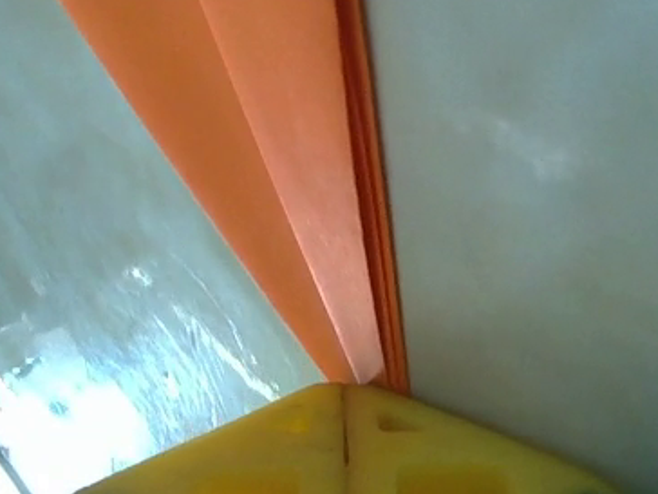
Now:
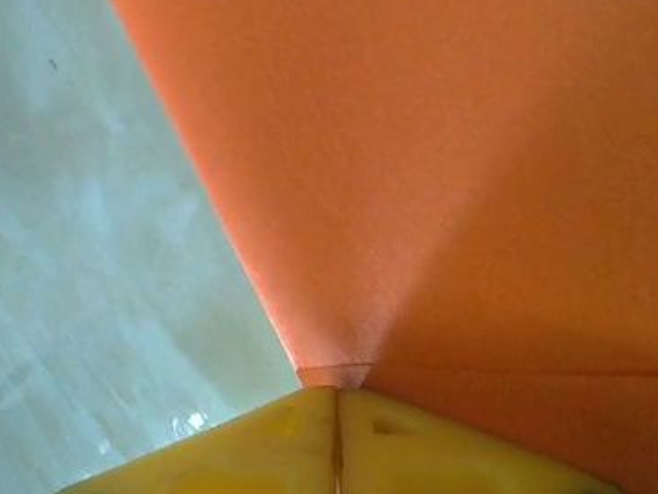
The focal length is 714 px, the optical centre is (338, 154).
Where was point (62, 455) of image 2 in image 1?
[13, 297]
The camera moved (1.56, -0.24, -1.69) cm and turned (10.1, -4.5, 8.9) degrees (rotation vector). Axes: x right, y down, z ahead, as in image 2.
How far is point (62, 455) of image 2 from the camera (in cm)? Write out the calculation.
Match in image 1: (13, 297)
Lens distortion: small
Corrected for the turn = (13, 297) rotated by (-10.1, 4.5, -8.9) degrees = (98, 474)
Shift in x = 98 - 62 = 36 px
Pixels from centre = 98 - 338 = -240 px
Depth = (focal length × move right - pixels from centre × move ahead) / shift = (714 × 1.56 - (-240) × (-1.69)) / 36 = (1113.84 - 405.6) / 36 = 708.24 / 36 = 19.7 cm
